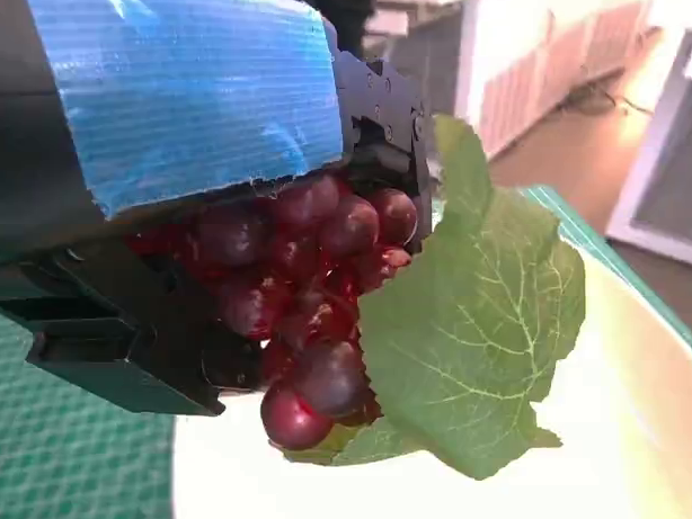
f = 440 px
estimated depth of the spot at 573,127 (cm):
219.2
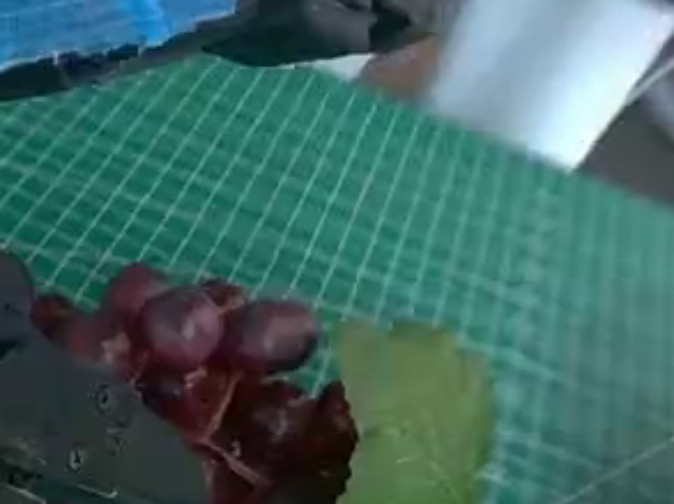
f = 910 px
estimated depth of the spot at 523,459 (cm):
28.5
